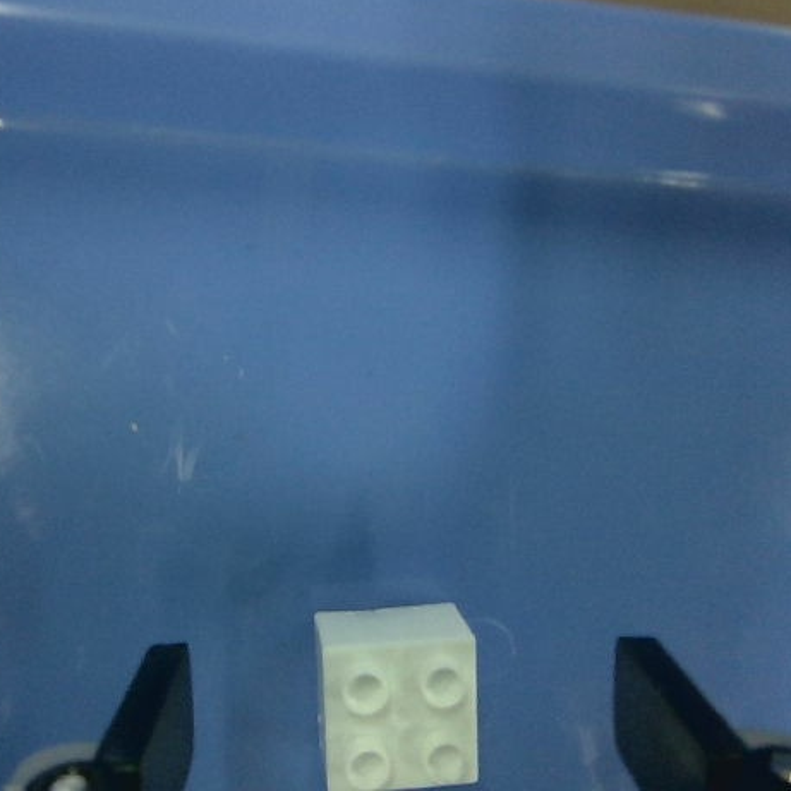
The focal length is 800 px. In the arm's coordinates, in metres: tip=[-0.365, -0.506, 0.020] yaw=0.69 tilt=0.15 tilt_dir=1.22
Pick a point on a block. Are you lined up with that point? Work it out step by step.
Block: at (397, 666)
Where the gripper would land: (395, 663)
Gap right in the picture ~ 0.000 m
Gap up in the picture ~ -0.001 m
Picture right, in the arm's axes = (cos(yaw), sin(yaw)) = (cos(0.69), sin(0.69)) = (0.771, 0.637)
Picture up, in the arm's axes = (-sin(yaw), cos(yaw)) = (-0.637, 0.771)
Move = gap right * picture right + gap up * picture up = 0.000 * (0.771, 0.637) + (-0.001) * (-0.637, 0.771) = (0.001, -0.001) m
Goal = tip + move = (-0.365, -0.506) + (0.001, -0.001) = (-0.364, -0.507) m
Length of the move = sqrt(0.001**2 + (-0.001)**2) = 0.001 m
Lined up (within 0.02 m)? 0.001 < 0.02, so yes
